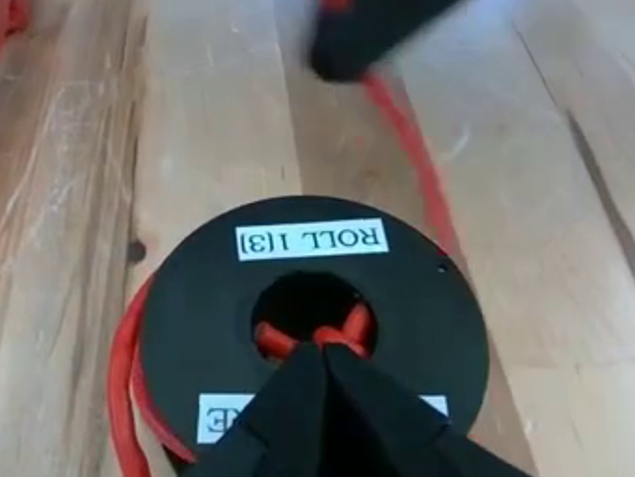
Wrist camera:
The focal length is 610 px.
Looking through the camera, the surface at (77, 94) is about 8.1 inches away.
Seen from the camera, the small black spool near (328, 328) lies at a depth of 4.8 inches.
The estimated depth of the surface at (337, 27) from the camera is 5.7 inches.
The range from the camera to the surface at (486, 79) is 9.2 inches.
Comparing the surface at (172, 364) and the surface at (116, 60), the more distant object is the surface at (116, 60).
The surface at (189, 422) has a depth from the camera of 4.0 inches.
